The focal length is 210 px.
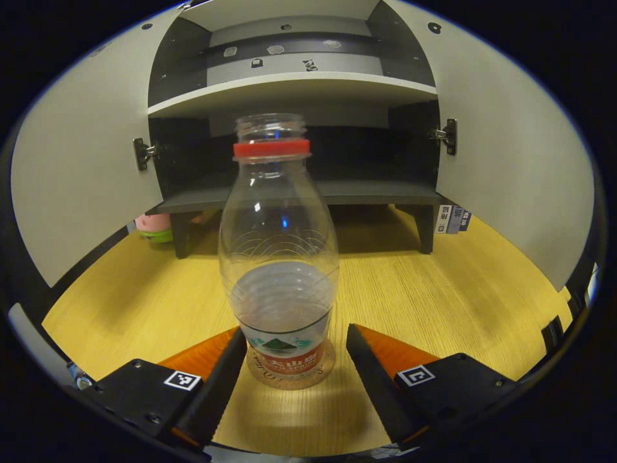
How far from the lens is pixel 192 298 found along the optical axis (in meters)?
0.249

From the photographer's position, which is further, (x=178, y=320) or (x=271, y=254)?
(x=178, y=320)

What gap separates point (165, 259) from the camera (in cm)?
32.8

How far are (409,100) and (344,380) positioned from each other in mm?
463

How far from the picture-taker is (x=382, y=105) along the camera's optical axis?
1.154 feet

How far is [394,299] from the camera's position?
9.69 inches

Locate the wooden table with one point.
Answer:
(447, 302)

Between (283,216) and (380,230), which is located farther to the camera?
(380,230)

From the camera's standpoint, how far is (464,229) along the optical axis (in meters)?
0.395

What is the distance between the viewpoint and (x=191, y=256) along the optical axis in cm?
34.0

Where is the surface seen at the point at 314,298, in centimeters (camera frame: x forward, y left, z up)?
(9.4, -0.3, -3.6)

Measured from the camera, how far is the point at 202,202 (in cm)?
25.3

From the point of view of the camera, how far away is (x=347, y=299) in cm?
25.4

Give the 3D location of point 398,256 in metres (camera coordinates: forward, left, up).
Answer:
(0.329, -0.157, -0.048)

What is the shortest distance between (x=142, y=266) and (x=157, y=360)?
0.788 feet

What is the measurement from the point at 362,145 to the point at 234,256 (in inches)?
18.66

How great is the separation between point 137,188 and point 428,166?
45.7 cm

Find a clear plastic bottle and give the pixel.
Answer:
[279,258]

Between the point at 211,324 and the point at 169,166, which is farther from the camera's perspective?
the point at 169,166

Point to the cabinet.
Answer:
(294, 83)
